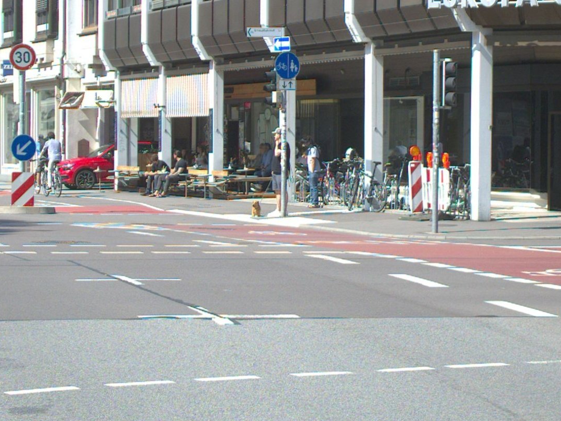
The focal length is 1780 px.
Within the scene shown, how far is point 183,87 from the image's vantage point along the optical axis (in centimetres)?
5146

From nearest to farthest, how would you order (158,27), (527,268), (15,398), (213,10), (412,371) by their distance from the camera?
1. (15,398)
2. (412,371)
3. (527,268)
4. (213,10)
5. (158,27)

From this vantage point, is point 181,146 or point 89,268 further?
point 181,146

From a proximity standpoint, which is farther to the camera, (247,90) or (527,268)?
(247,90)

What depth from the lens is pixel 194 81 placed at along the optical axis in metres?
50.6

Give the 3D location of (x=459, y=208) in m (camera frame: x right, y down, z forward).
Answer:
(3.61, -0.03, 36.00)

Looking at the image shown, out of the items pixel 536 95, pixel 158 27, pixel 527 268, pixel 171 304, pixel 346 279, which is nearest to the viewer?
pixel 171 304

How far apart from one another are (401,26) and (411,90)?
18.1ft

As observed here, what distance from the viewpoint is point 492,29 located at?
3506 centimetres

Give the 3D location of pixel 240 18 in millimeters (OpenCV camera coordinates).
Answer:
(-1017, -4893, 45654)

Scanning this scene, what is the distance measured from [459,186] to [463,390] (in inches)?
933

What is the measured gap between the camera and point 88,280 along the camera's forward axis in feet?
62.6

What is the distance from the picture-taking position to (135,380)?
11911mm

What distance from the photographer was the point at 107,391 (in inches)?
449

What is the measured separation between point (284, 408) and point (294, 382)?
1194 millimetres

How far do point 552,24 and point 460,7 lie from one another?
6.33 feet

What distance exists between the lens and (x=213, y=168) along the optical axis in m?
48.9

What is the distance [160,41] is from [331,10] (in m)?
11.6

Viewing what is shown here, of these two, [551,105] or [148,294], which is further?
[551,105]

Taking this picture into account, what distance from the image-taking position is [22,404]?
10.8m

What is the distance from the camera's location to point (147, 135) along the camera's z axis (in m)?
55.5

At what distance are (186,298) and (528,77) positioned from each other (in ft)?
75.4

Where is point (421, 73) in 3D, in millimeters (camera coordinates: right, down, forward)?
(3460, -3335, 43786)
